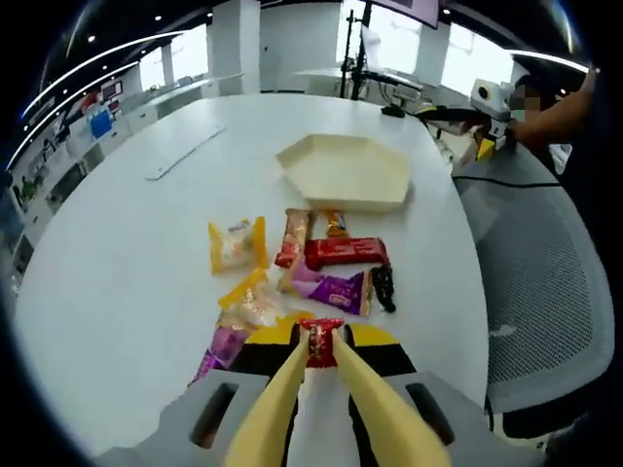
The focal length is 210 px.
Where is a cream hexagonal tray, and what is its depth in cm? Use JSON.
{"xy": [341, 172], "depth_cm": 32.0}
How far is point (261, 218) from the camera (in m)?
0.193
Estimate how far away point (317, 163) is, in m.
0.332
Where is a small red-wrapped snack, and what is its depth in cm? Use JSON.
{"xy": [327, 252], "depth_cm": 20.5}
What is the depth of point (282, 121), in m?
0.497
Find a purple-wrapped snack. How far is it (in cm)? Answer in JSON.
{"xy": [348, 294], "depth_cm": 17.4}
